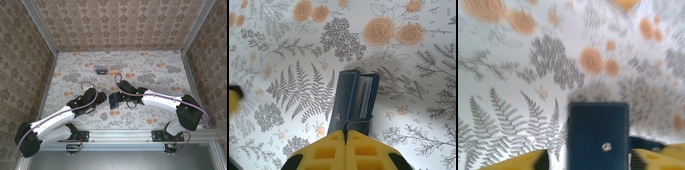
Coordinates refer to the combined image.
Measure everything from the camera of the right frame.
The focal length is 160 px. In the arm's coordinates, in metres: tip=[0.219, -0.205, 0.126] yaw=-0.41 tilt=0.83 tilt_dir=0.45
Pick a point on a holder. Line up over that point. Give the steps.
Holder: at (598, 142)
Going straight down, the gripper lands at: (531, 139)
Gap right in the picture ≈ 0.066 m
Gap up in the picture ≈ -0.005 m
Picture right, in the arm's axes = (cos(yaw), sin(yaw)) = (cos(-0.41), sin(-0.41)) = (0.917, -0.399)
Picture up, in the arm's axes = (-sin(yaw), cos(yaw)) = (0.399, 0.917)
Move = gap right × picture right + gap up × picture up = 0.066 × (0.917, -0.399) + (-0.005) × (0.399, 0.917) = (0.059, -0.031) m
New position = tip + move = (0.219, -0.205) + (0.059, -0.031) = (0.278, -0.236) m
Length of the move = √(0.059² + (-0.031)²) = 0.067 m
Lined up to begin with (within 0.02 m)? 0.067 ≥ 0.02, so no
